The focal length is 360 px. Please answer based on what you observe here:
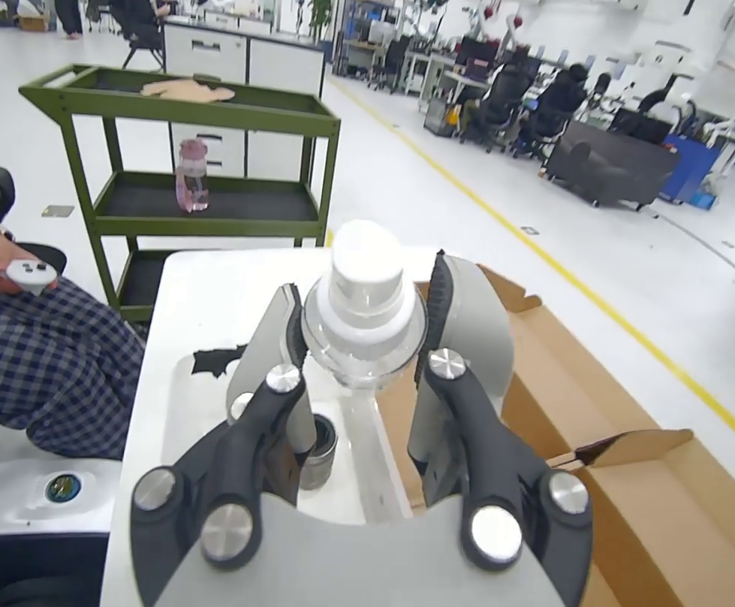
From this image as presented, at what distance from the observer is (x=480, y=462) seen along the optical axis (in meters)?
0.070

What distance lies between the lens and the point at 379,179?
109.39 inches

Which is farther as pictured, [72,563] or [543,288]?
[543,288]

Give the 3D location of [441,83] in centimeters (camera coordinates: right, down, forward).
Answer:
(89.1, -274.1, 425.6)

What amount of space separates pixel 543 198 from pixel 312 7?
4662mm

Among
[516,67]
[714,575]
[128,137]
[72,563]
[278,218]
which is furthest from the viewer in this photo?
[516,67]

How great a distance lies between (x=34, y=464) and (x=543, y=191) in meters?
3.756

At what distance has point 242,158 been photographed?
199.1 centimetres

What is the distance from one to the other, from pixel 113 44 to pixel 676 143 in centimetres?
701.0

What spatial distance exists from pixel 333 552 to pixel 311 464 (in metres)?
0.316

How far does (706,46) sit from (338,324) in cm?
568.5

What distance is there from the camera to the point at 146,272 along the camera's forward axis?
4.151 ft

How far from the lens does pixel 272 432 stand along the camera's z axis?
7.9cm

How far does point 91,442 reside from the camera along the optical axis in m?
0.612

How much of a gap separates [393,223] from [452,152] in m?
2.043

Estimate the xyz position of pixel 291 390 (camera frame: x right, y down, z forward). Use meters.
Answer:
(-0.019, 0.020, 0.087)

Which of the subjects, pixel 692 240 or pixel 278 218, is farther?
pixel 692 240

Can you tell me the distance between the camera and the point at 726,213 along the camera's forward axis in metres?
3.964

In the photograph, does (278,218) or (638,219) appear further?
(638,219)

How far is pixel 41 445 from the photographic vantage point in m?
0.583

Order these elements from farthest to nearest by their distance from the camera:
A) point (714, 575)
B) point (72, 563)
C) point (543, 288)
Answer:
1. point (543, 288)
2. point (72, 563)
3. point (714, 575)

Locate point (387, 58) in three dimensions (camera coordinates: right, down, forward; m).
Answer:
(0.283, -3.831, 5.320)

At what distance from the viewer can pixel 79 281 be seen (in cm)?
138.7
